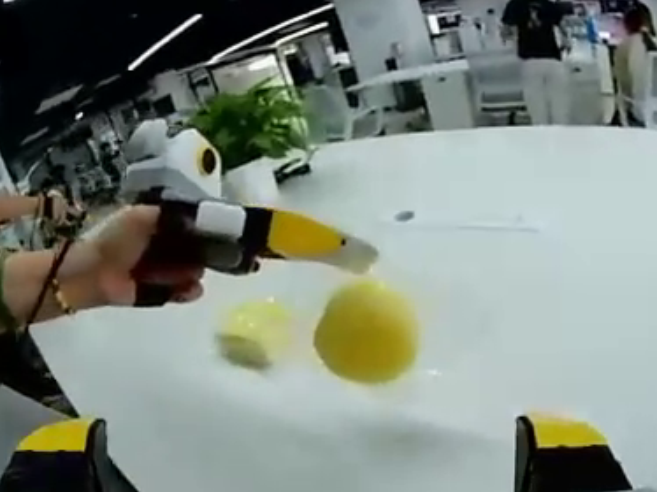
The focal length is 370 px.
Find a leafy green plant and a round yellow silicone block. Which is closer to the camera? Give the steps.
Leafy green plant: at (252, 125), depth ≈ 85.5 cm
Round yellow silicone block: at (366, 338), depth ≈ 24.5 cm
Comparison: 24.5 < 85.5
Closer to the camera: round yellow silicone block
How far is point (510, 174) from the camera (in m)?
0.680
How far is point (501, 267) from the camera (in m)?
0.454
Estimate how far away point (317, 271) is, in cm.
60.7
